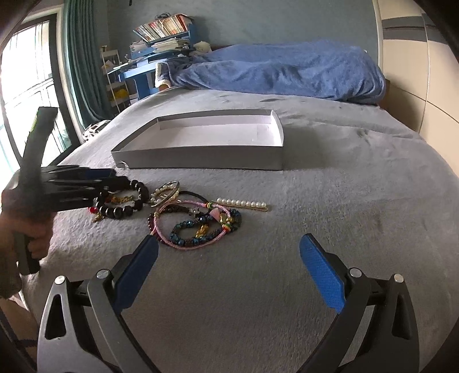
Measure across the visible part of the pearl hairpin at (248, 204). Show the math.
Physical size ≈ 5.8 cm
Endpoints: (216, 199), (267, 207)
Apparent size = sqrt((267 - 216)^2 + (207 - 199)^2) = 52 px
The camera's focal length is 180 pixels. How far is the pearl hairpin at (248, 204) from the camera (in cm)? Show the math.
Distance = focal length * physical size / apparent size = 180 * 5.8 / 52 = 20.1 cm
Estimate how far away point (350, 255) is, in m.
0.126
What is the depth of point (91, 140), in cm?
44.3
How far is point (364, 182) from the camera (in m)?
0.199
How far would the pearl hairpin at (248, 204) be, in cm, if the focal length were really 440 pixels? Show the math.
Distance = focal length * physical size / apparent size = 440 * 5.8 / 52 = 49.1 cm
